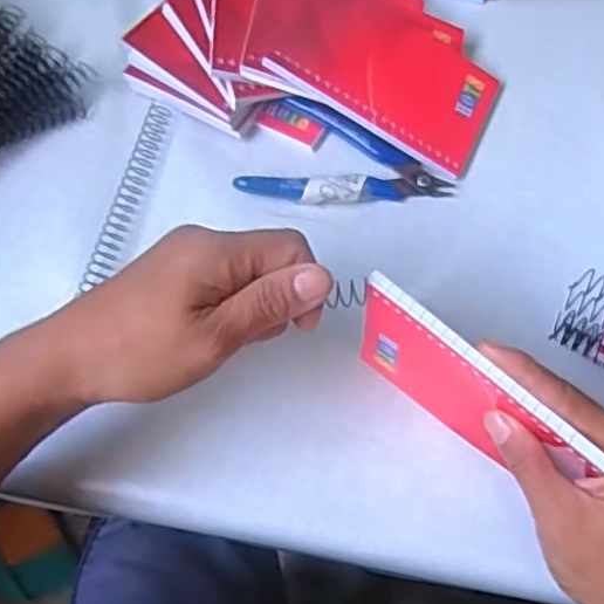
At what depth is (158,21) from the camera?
0.441 meters

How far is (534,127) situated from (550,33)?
0.081m

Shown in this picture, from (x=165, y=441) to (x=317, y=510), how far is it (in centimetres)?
8.6

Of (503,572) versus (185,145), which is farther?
(185,145)

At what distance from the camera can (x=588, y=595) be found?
0.904 ft

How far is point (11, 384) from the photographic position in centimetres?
28.1

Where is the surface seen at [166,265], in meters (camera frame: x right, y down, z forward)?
(-0.052, -0.014, 0.289)

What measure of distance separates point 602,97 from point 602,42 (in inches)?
1.80

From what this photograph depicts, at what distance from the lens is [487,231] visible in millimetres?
399

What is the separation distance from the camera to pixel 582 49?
0.450 meters

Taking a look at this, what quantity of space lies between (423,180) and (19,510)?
38.61 inches

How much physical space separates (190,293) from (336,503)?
5.27 inches

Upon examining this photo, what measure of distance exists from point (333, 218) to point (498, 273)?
0.103 m

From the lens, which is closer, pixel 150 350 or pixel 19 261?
pixel 150 350

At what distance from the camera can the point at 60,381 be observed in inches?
11.14

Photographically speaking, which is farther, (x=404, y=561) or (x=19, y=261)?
(x=19, y=261)

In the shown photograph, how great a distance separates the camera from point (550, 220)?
0.396 m

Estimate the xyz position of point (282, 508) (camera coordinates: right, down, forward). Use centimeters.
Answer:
(-0.8, 10.3, 34.1)

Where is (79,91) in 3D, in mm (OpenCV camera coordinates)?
(-134, -129, 457)

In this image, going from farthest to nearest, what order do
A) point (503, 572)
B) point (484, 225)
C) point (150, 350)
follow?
point (484, 225) → point (503, 572) → point (150, 350)

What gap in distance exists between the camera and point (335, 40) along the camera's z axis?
0.412 m

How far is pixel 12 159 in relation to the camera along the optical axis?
447 millimetres

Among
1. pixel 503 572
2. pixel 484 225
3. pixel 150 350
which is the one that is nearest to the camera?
pixel 150 350
